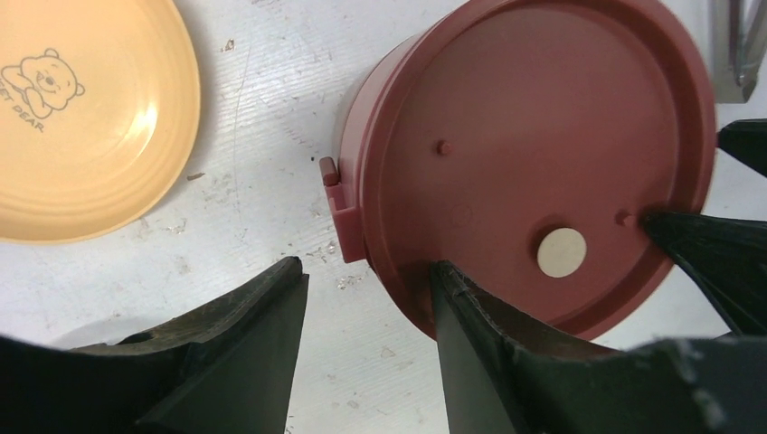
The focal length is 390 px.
1. Looking at this photo, which direction (right or left) should the gripper shift to avoid the small pale round button?
left
2. Image-space vertical direction needed to move the small pale round button onto the yellow-orange plate near [99, 76]: up or down?
up
3. If the yellow-orange plate near [99, 76] were moved to the right, would it end up farther from the gripper? (Y/N)
N
4. Seen from the camera, does the yellow-orange plate near [99, 76] appear closer or farther than the small pale round button?
farther
